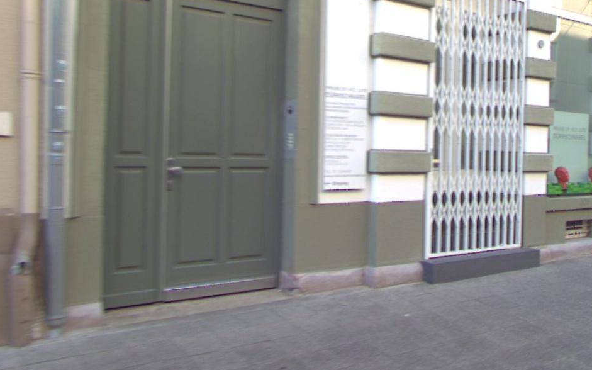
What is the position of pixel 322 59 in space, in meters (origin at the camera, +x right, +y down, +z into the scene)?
(0.24, -1.08, 5.53)

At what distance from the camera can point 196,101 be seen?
522 centimetres

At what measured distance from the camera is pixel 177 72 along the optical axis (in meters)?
5.13

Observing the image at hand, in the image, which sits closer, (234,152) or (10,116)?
(10,116)

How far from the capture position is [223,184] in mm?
5411

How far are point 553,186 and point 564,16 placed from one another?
2.12m

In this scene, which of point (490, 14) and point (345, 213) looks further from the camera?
point (490, 14)

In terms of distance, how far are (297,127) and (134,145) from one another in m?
1.37

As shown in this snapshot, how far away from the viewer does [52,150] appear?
441cm

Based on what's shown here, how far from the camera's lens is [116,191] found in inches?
194

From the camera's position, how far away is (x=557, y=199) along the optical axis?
286 inches

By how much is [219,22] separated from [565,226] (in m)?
5.65

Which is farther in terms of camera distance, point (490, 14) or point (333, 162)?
point (490, 14)

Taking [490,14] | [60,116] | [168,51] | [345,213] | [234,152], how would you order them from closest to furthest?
[60,116], [168,51], [234,152], [345,213], [490,14]

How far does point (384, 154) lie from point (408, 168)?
0.38m

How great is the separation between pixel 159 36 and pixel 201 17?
389 mm

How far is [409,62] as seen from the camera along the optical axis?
235 inches

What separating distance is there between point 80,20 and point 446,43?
354 centimetres

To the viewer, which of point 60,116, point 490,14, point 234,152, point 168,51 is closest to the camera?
point 60,116

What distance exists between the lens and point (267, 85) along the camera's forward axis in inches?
219

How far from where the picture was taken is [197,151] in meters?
5.31

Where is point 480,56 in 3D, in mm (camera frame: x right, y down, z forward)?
(1976, -1317, 6476)

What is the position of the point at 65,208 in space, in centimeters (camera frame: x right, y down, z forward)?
(-159, 15, 458)
